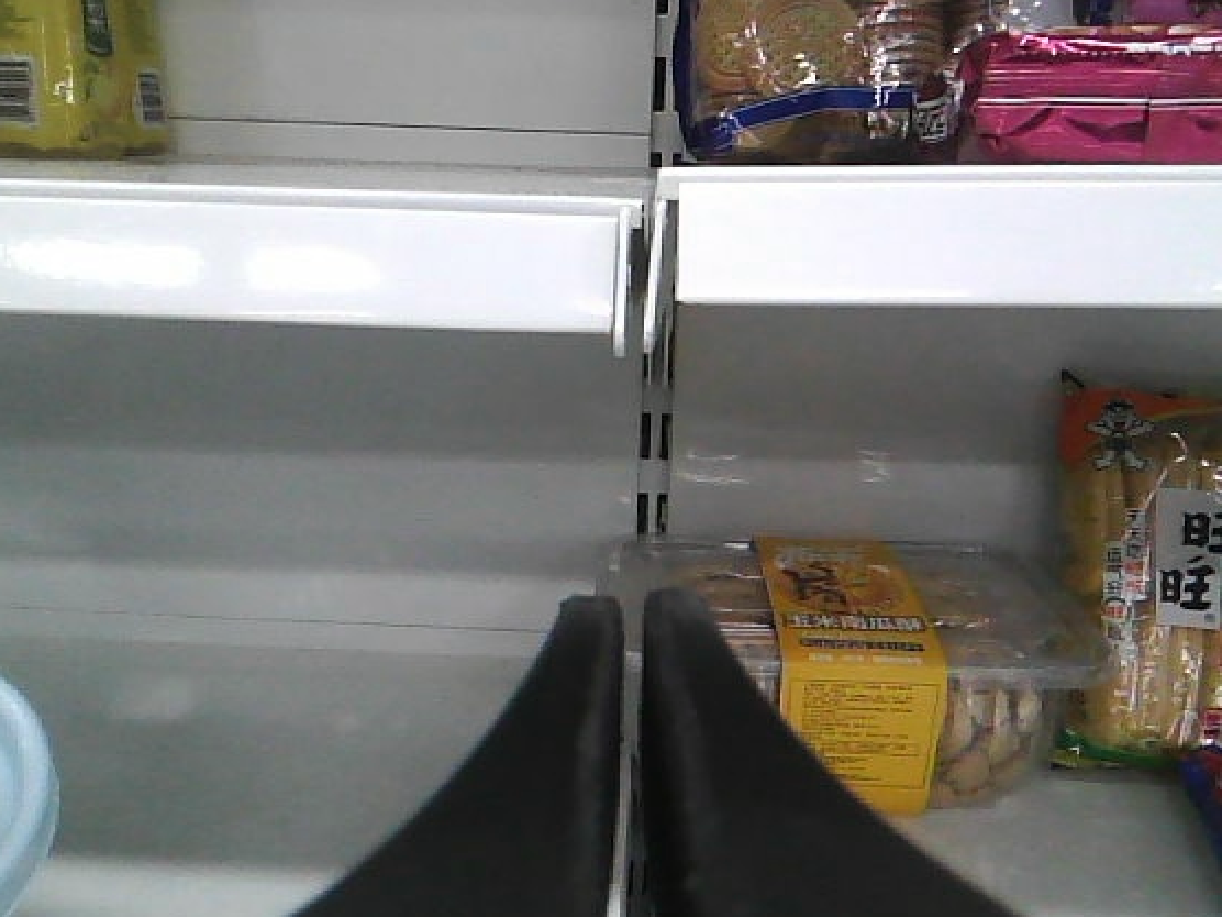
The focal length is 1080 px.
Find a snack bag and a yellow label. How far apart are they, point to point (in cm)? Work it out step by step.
Snack bag: pixel (1190, 581), depth: about 56.0 cm
Yellow label: pixel (847, 669), depth: about 48.1 cm
Difference across the image: about 19.2 cm
Depth difference = 56.0 - 48.1 = 7.9 cm
Total distance = sqrt(difference across the image^2 + depth difference^2) = sqrt(19.2^2 + 7.9^2) = 20.8 cm
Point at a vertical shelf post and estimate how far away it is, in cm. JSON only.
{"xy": [649, 372], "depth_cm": 62.6}
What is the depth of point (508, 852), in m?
0.069
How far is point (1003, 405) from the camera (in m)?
0.617
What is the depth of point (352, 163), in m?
0.589
